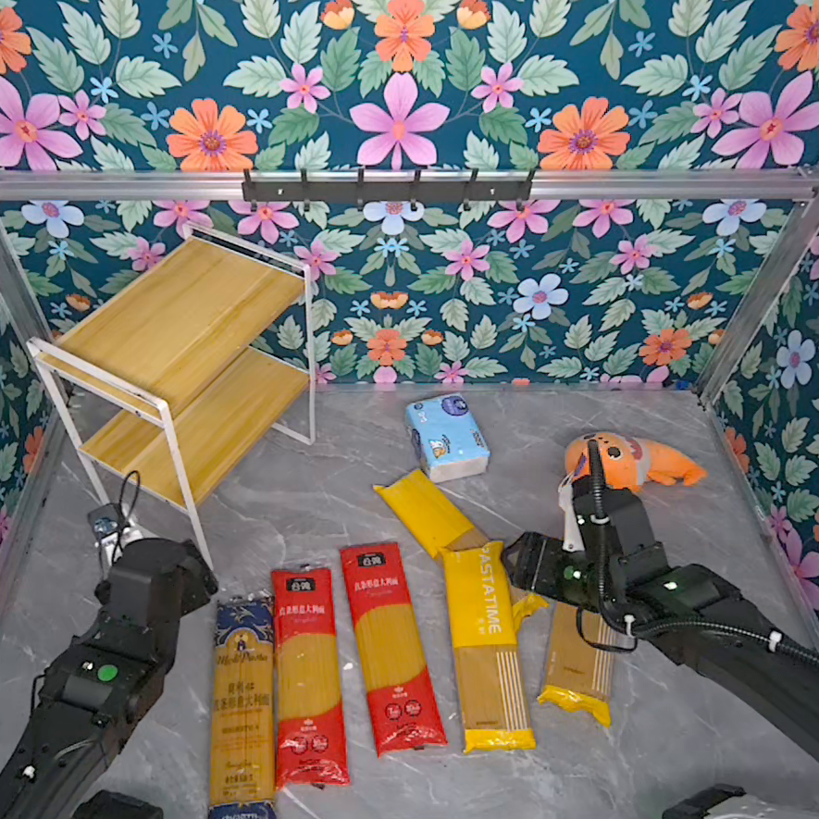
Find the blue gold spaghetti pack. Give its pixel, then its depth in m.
(245, 732), 0.835 m
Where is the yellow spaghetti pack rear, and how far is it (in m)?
(442, 526), 1.027 m
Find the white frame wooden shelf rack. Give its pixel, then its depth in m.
(202, 353), 0.815 m
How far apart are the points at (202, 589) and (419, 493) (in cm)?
42.9
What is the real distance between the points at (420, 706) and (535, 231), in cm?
70.5
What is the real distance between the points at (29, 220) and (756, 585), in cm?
120.0
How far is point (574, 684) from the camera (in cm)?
87.7
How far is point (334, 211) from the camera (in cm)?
100.0
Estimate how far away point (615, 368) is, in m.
1.24
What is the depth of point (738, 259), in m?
1.06
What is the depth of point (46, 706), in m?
0.54
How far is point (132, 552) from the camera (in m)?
0.62
